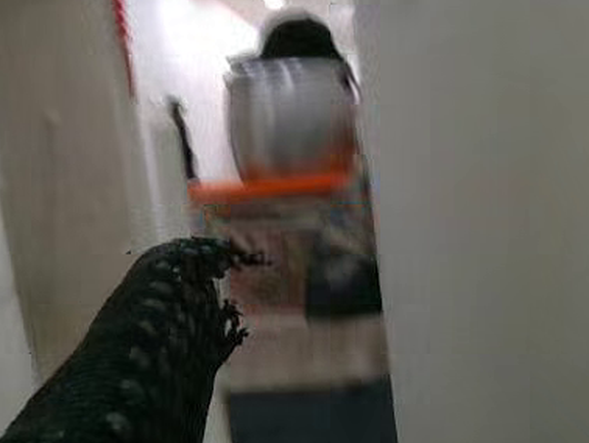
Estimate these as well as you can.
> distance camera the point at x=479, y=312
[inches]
It's 2.5 inches away.
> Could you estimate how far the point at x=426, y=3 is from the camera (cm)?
It's roughly 6.2 centimeters from the lens.
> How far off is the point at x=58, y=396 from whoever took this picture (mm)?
Estimated at 66 millimeters.
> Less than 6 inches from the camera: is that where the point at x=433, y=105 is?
yes
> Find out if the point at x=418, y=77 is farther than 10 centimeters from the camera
no
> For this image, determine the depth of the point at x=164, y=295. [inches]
Looks like 3.1 inches.
